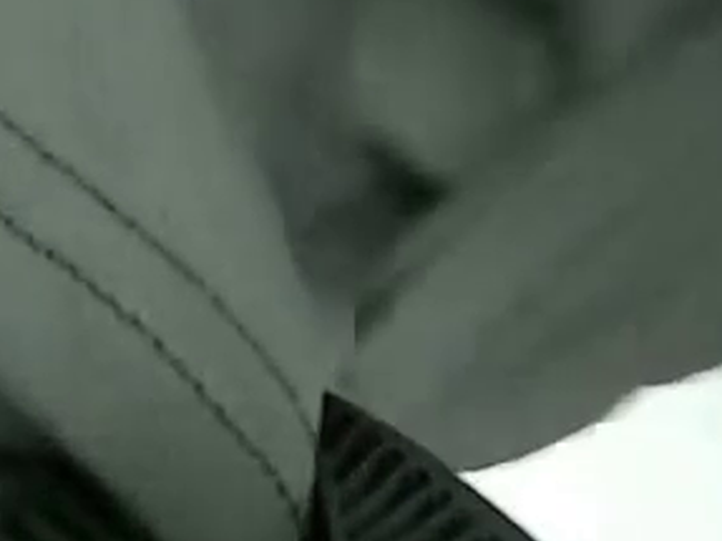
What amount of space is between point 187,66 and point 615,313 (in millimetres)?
122

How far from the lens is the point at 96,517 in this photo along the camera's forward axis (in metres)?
0.102

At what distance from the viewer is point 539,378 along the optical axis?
21.5cm

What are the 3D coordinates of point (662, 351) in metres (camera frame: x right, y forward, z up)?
(0.057, 0.217, -0.015)

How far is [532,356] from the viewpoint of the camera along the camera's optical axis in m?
0.212

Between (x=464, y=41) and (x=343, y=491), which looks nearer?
(x=343, y=491)

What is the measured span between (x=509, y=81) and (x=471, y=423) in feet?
0.211

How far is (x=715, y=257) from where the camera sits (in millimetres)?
208

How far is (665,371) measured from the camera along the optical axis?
220mm

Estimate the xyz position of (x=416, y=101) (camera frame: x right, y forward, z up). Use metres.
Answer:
(0.010, 0.204, 0.030)

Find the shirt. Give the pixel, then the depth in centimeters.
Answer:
[592, 114], 20.5 centimeters

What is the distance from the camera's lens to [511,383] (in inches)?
8.43

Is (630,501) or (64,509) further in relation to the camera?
(630,501)

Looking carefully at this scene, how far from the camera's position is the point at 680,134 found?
204 mm

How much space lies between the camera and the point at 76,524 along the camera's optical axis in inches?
3.94

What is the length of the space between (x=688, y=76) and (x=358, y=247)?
0.215ft
